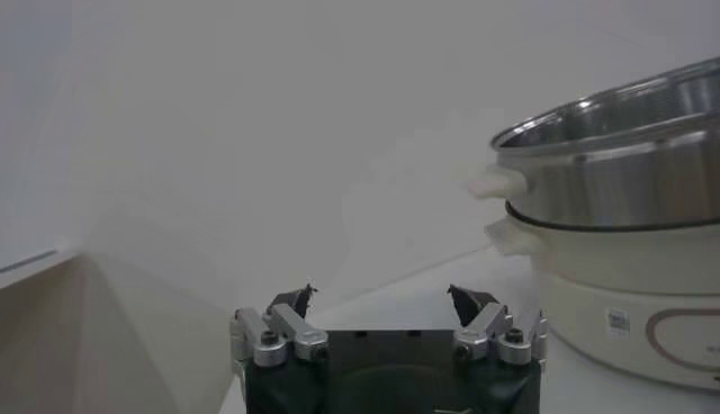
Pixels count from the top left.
camera distance: the steamer @ (x=619, y=169) less than the point at (x=597, y=281)? Reply YES or NO.

YES.

What distance separates the point at (x=266, y=32) from the camera? I need it in centimeters. Just the number.

57.0

Looking at this photo, is the point at (x=615, y=237) farther from the camera than the point at (x=77, y=79)? Reply YES or NO.

NO.

Quick one: depth of the point at (x=89, y=230)? I need it in centimeters. Just the number.

63.1

